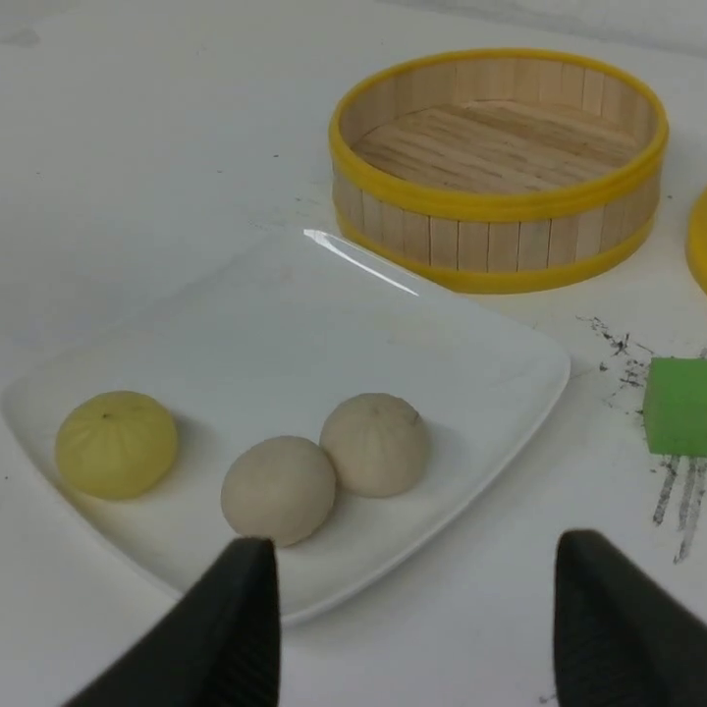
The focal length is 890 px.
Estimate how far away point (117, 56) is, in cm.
89.4
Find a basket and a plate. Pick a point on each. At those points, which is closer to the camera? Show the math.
Basket: pixel (496, 143), depth ≈ 64.2 cm
Plate: pixel (312, 327), depth ≈ 53.0 cm
Compare the depths: 53.0 < 64.2
Answer: plate
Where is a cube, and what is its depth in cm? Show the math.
Pixel: (687, 406)
Edges: (689, 358), (689, 456)
Apparent size = 456 - 358 = 98 px
True size ≈ 4.8 cm
Distance = focal length * true size / apparent size = 890 * 4.8 / 98 = 43.6 cm
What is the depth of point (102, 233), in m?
0.634
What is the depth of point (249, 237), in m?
0.616
